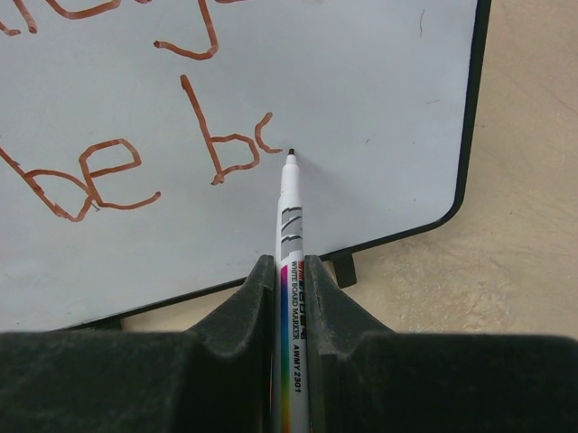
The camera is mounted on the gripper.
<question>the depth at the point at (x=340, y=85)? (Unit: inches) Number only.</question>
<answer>6.4</answer>
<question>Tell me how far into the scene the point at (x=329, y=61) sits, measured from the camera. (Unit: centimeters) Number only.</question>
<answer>15.5</answer>
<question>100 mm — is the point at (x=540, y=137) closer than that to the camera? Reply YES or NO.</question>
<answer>NO.</answer>
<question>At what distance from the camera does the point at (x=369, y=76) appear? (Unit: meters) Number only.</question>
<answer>0.162</answer>
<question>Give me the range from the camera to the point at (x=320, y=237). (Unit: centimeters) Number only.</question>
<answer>21.9</answer>
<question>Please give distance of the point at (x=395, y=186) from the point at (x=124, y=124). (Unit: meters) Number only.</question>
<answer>0.131</answer>
